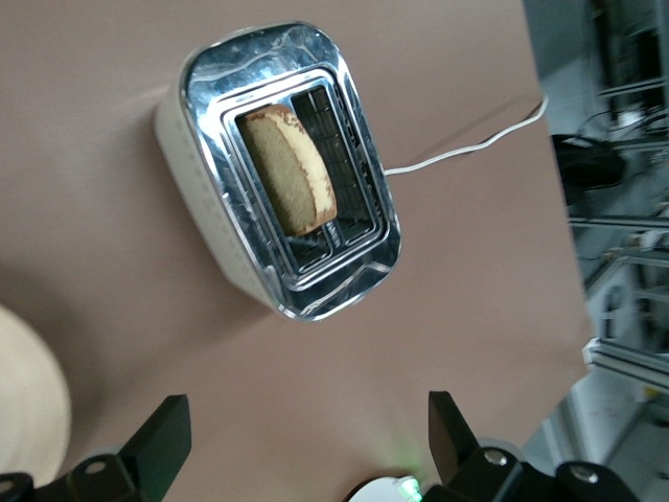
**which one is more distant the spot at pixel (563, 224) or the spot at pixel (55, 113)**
the spot at pixel (563, 224)

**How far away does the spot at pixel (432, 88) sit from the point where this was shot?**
about 0.627 m

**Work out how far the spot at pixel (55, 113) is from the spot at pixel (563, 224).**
about 0.881 m

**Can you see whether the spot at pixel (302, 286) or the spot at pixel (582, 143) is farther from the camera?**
the spot at pixel (582, 143)

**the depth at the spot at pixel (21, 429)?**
about 0.387 m

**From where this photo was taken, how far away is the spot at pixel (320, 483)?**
about 0.605 m

